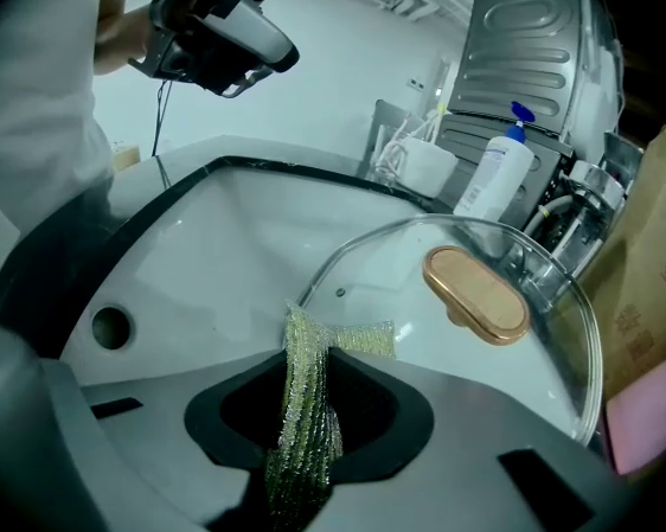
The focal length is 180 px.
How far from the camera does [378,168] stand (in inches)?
14.92

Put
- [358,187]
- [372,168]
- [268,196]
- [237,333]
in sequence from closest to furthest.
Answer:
[237,333]
[268,196]
[358,187]
[372,168]

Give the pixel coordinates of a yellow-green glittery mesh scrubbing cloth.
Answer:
(303, 430)

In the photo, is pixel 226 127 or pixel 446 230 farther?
pixel 226 127

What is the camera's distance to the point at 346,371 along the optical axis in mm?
85

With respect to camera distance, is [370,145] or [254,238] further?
[370,145]

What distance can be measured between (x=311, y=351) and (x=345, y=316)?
13.3cm

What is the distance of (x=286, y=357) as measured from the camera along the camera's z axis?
0.09 m

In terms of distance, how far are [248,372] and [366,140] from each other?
2.23 metres

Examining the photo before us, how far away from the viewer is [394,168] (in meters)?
0.31

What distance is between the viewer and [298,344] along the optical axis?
0.331ft

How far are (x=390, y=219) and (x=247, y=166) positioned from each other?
23.1 centimetres

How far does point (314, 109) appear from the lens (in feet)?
4.70

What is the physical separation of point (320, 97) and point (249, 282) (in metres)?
2.06

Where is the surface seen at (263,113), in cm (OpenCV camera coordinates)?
(-66.0, -151.9, 135.1)

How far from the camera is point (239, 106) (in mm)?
1247

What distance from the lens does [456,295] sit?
0.09 metres

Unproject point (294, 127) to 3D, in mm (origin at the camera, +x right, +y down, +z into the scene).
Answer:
(-370, -1418, 1511)
